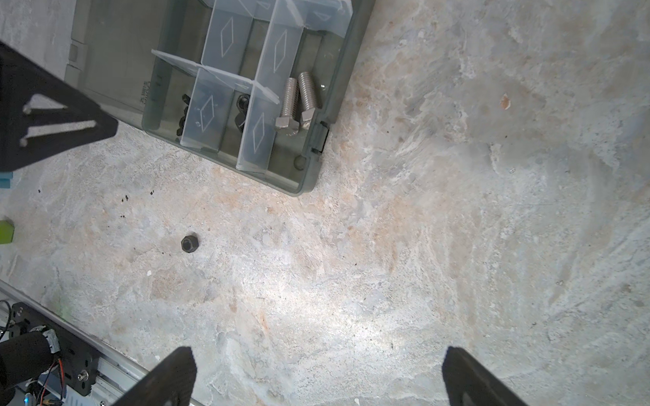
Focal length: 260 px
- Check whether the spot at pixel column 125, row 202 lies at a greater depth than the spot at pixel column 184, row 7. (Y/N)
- Y.
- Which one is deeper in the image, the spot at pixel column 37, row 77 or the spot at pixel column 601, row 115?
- The spot at pixel column 601, row 115.
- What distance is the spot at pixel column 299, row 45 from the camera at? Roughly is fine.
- 276 millimeters.
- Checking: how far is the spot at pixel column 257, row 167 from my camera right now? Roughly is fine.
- 263 millimeters.
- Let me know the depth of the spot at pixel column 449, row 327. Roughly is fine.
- 243 millimeters.
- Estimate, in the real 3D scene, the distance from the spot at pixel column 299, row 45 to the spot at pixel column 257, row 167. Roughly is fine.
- 127 millimeters.
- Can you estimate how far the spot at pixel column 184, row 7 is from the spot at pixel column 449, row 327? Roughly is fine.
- 432 millimeters.
